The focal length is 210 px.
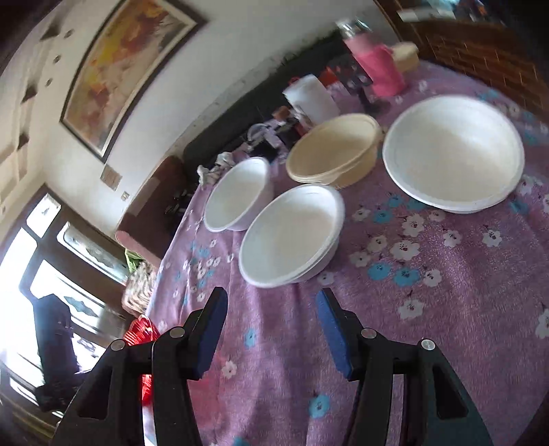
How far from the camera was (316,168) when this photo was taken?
12.40 inches

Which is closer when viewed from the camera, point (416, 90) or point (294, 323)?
point (294, 323)

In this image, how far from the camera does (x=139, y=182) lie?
2085mm

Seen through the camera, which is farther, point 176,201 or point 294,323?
point 176,201

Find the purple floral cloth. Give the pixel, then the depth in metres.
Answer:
(429,309), 0.125 metres

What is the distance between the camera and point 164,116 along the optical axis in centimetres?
153.0

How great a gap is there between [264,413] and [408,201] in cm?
26.3

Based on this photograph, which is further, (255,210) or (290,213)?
(255,210)

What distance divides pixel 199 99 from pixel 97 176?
1.75 m

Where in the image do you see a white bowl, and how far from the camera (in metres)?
[292,237], 0.264 metres

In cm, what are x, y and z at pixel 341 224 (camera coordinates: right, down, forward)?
(6.1, -1.1, 17.7)

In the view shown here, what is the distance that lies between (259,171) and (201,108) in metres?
1.62

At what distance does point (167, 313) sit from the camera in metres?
0.39

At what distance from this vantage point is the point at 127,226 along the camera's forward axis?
1.21m

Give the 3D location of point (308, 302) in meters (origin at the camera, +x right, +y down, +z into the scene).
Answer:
(0.038, 0.067, 0.207)

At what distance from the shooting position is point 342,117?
27.8cm

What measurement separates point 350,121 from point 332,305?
0.949 feet

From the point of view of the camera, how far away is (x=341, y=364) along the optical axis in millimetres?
68

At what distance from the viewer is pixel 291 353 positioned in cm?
18.0
